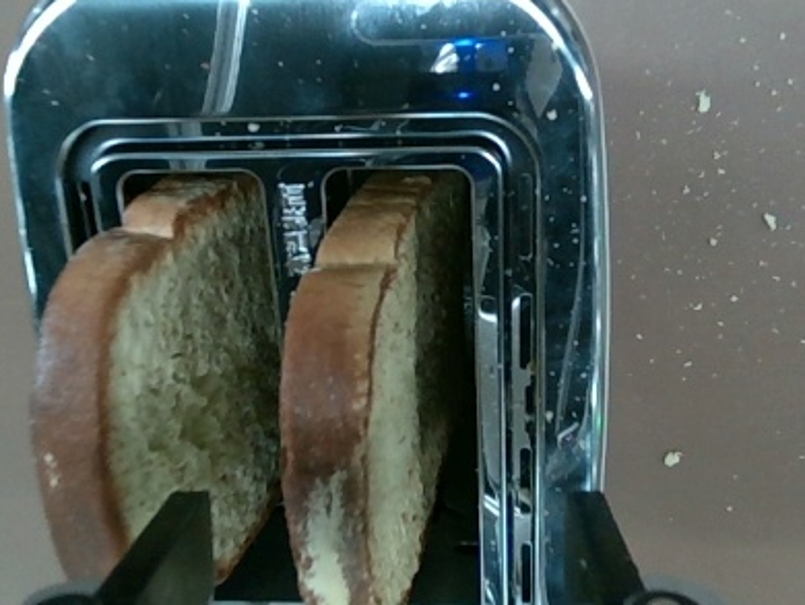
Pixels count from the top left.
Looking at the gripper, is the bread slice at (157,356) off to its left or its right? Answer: The answer is left.
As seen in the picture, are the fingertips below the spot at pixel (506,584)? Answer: No.
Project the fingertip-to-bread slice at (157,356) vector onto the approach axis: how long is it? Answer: Looks like 2.1 cm.
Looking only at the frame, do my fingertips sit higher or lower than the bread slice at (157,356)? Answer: The fingertips are lower in the frame.
